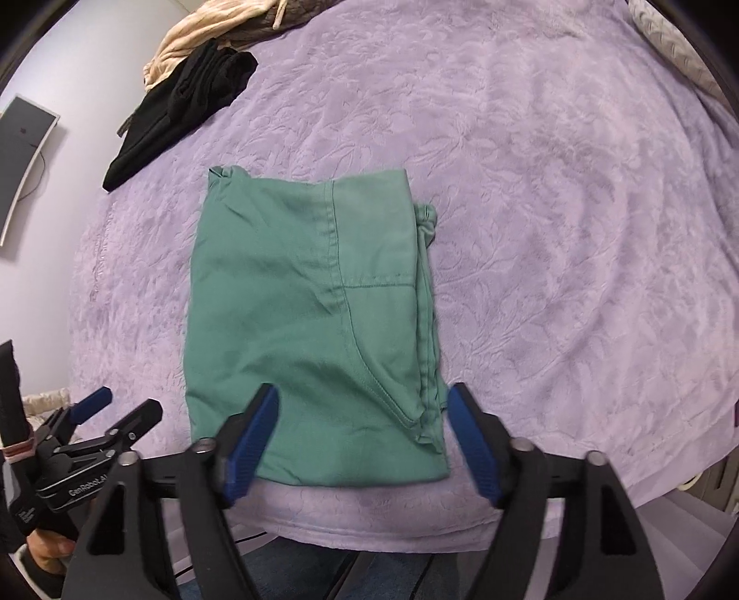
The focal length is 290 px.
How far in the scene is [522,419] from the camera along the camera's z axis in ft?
0.663

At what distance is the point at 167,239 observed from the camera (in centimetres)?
36.4

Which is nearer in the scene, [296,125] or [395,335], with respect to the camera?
[395,335]

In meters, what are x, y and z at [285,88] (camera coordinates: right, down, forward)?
(-0.129, -0.382, 0.354)

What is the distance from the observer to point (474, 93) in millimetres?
266

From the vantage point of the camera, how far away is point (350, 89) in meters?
0.314

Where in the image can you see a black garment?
[184,96]

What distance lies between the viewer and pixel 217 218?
0.943 feet

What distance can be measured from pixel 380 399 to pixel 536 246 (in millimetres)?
195

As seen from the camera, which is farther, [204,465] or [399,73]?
[399,73]

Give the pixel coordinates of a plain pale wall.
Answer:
(69, 78)

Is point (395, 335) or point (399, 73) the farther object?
point (399, 73)

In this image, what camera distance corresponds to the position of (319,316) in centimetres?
23.9

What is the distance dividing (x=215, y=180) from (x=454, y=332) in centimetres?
35.4

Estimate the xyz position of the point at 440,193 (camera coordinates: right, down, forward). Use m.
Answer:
(0.079, -0.122, 0.259)

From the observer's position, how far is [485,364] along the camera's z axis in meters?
0.213

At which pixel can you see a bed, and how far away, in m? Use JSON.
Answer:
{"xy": [554, 194], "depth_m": 0.223}

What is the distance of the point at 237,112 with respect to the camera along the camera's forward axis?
373mm

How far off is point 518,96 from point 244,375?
473 millimetres

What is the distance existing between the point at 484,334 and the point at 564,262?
10.9 cm
